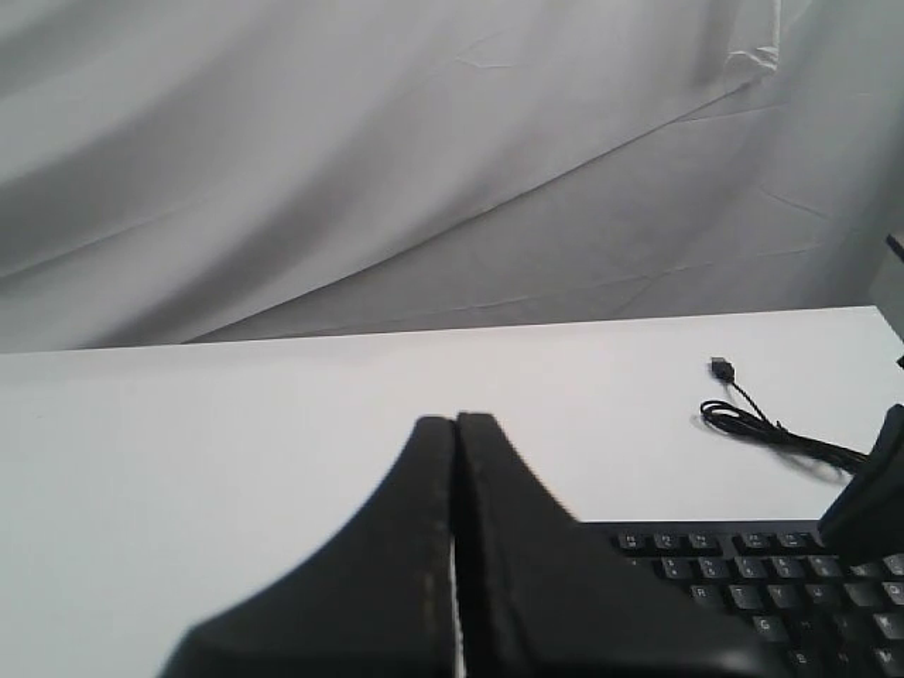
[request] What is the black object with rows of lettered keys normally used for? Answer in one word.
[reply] Typing
[request] Would the gripper still be short of the plug at (x=721, y=370) after advancing 20 cm in the direction it points?
[reply] yes
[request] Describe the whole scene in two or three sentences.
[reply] A plain white tabletop stands in front of a wrinkled, pale grey-white sheet hanging as a backdrop. A black keyboard lies at the lower right, with a bundled black cable on the table behind it. Dark gripper fingers, out of focus, reach up from the bottom of the view, and another dark shape shows at the right edge.
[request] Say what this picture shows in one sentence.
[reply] A gripper's camera looks over a white table holding a black keyboard and a coiled black cable, with a pale sheet hung behind.
